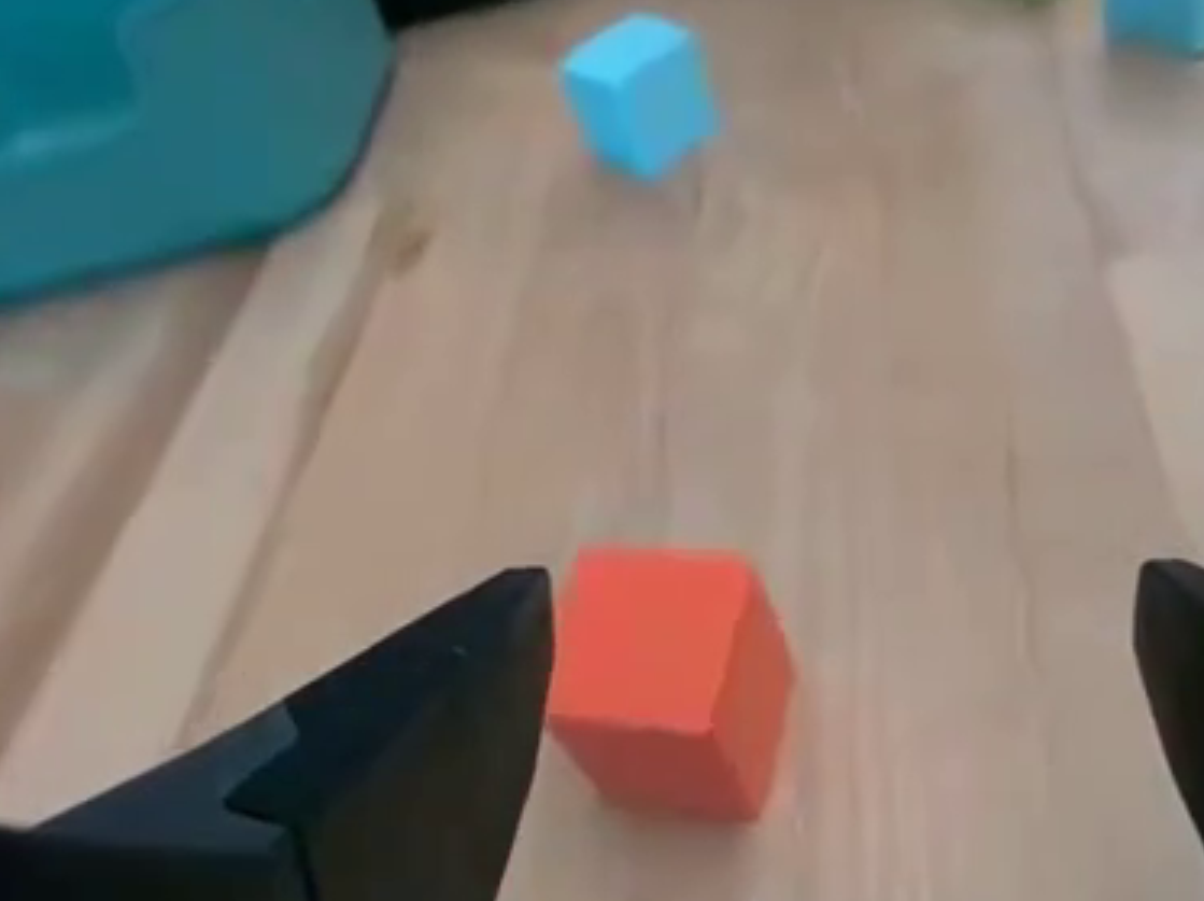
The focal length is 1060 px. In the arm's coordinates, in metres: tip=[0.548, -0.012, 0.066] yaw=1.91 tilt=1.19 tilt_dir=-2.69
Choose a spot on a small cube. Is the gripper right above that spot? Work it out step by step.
Small cube: at (663, 676)
Going straight down, the gripper lands at: (932, 871)
Offset right in the image ≈ -0.032 m
Offset up in the image ≈ 0.019 m
Image right, in the arm's axes = (cos(yaw), sin(yaw)) = (cos(1.91), sin(1.91)) = (-0.333, 0.943)
Image up, in the arm's axes = (-sin(yaw), cos(yaw)) = (-0.943, -0.333)
Move = offset right × image right + offset up × image up = -0.032 × (-0.333, 0.943) + 0.019 × (-0.943, -0.333) = (-0.007, -0.037) m
New position = tip + move = (0.548, -0.012) + (-0.007, -0.037) = (0.541, -0.049) m
Length of the move = √((-0.007)² + (-0.037)²) = 0.038 m
Lined up (within 0.02 m)? 0.038 ≥ 0.02, so no
